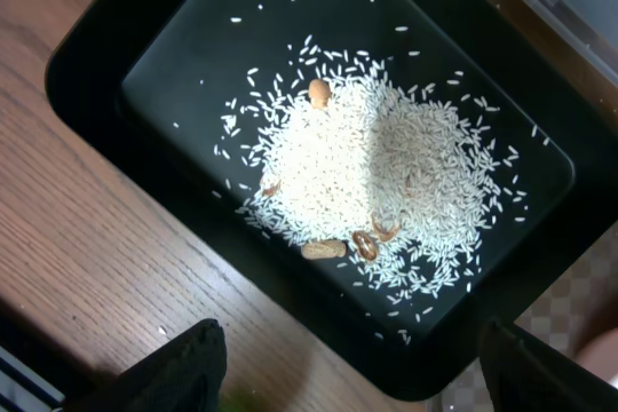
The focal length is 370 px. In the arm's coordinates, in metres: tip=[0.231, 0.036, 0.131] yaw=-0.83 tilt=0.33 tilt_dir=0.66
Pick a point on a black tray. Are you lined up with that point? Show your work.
Black tray: pixel (124, 87)
Spot straight below the gripper: (342, 233)
Gap right in the picture ≈ -0.132 m
Gap up in the picture ≈ 0.088 m
Picture right, in the arm's axes = (cos(yaw), sin(yaw)) = (cos(-0.83), sin(-0.83)) = (0.675, -0.738)
Picture up, in the arm's axes = (-sin(yaw), cos(yaw)) = (0.738, 0.675)
Move = gap right · picture right + gap up · picture up = -0.132 · (0.675, -0.738) + 0.088 · (0.738, 0.675) = (-0.024, 0.157) m
New position = tip + move = (0.231, 0.036) + (-0.024, 0.157) = (0.207, 0.193) m
Distance to move = √((-0.024)² + 0.157²) = 0.159 m
Lined up (within 0.02 m)? 0.159 ≥ 0.02, so no
